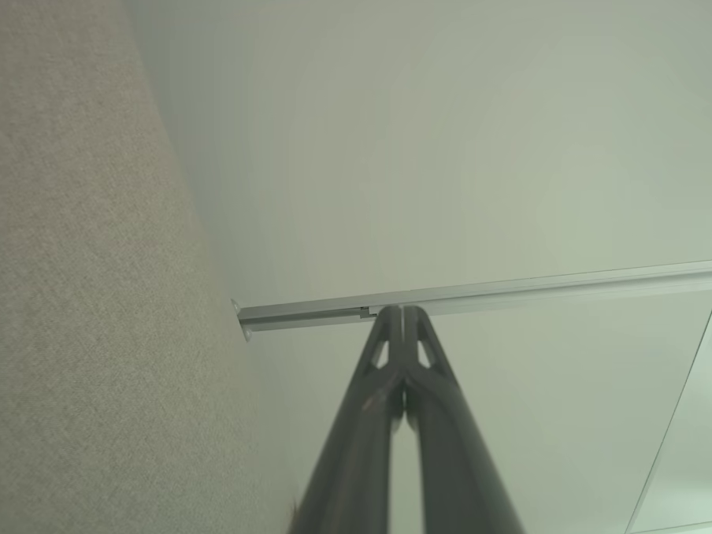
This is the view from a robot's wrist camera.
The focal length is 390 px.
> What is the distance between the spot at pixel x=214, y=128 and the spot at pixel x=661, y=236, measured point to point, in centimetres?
It comes to 82.0 cm.
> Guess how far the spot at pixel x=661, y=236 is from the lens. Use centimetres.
Around 67.7 cm.
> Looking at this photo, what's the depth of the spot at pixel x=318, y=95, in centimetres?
Depth: 58.8 cm.
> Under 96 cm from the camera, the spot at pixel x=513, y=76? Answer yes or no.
yes
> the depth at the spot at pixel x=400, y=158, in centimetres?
62.8 cm from the camera.
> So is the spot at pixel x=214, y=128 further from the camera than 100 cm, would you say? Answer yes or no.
no
